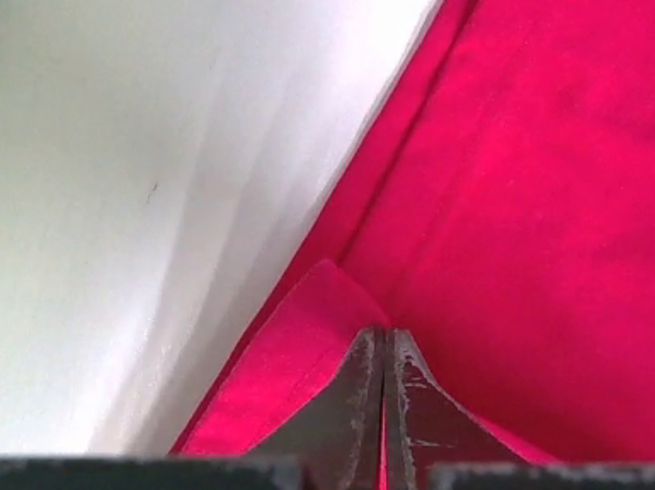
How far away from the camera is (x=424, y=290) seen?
0.191 meters

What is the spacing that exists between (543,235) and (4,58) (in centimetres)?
15.2

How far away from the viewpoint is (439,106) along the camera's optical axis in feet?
0.597

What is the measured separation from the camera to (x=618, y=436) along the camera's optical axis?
0.198 m

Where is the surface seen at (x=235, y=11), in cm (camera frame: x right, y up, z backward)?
(-2.3, 6.0, -17.7)

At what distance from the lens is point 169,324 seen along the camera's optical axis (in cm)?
19.4

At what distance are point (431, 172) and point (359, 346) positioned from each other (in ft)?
0.229

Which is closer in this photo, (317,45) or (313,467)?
(313,467)

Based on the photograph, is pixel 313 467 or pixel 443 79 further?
pixel 443 79

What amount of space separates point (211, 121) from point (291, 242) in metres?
0.039

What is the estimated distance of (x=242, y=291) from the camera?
7.56 inches

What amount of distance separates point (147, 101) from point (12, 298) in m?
0.067

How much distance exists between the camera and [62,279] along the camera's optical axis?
192 millimetres

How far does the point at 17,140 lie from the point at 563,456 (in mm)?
181

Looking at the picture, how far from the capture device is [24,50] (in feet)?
0.586

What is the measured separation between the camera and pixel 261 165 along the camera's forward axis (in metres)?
0.185

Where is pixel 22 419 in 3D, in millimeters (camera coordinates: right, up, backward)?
(-88, -51, -200)

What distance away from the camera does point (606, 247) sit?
18.8 cm

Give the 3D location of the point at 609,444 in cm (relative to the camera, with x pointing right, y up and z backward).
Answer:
(8.8, -6.3, -19.8)

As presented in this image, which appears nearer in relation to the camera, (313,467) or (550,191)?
(313,467)

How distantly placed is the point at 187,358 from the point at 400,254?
0.068 metres
